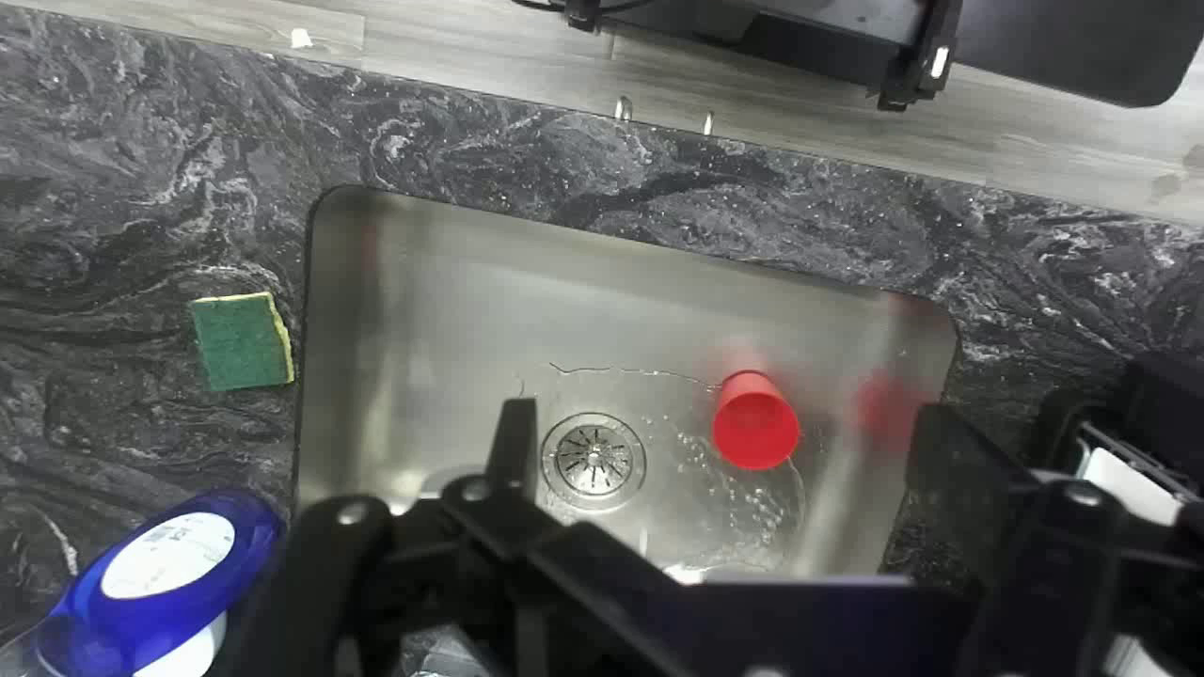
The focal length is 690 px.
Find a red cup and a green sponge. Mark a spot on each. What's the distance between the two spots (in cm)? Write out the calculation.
Red cup: pixel (755, 432), depth ≈ 63.4 cm
Green sponge: pixel (244, 343), depth ≈ 57.9 cm
Difference across the image ≈ 44.8 cm
Depth difference = 63.4 - 57.9 = 5.5 cm
Distance = √(difference across the image² + depth difference²) = √(44.8² + 5.5²) = 45.1 cm
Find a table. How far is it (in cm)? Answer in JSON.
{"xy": [114, 196], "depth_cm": 56.5}
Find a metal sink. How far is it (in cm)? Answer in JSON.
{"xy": [516, 301], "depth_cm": 70.1}
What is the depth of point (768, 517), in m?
0.742
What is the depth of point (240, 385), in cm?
58.9
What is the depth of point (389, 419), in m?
0.755
